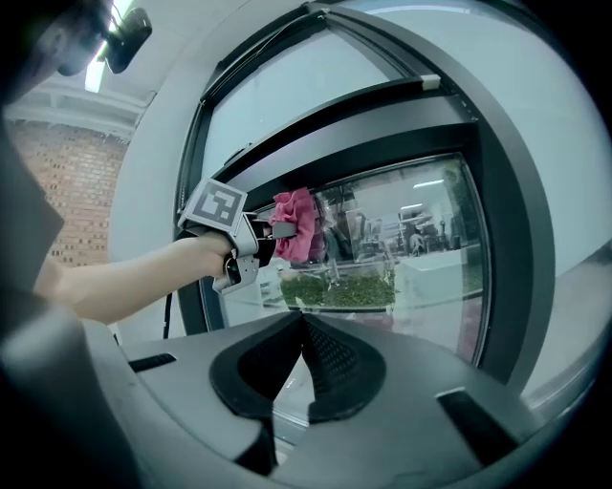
Query: how far is it point (343, 267) to the cloth at (300, 223)
(Unit: centimetres)
Result: 13
Query: Find the real distance, not the image one, between point (354, 144) and point (427, 200). (Unit: centimetres)
Result: 17
Query: Is the cloth at (300, 223) or is point (349, 142) the farther one from the camera?
Result: cloth at (300, 223)
Query: Depth-wise, point (193, 172) or point (343, 267): which comes first?
Result: point (343, 267)
Query: Out of point (198, 314) and point (427, 200), which is closer in?
Result: point (427, 200)
Query: What is the depth value of point (354, 144)? (Unit: centimetres)
Result: 17
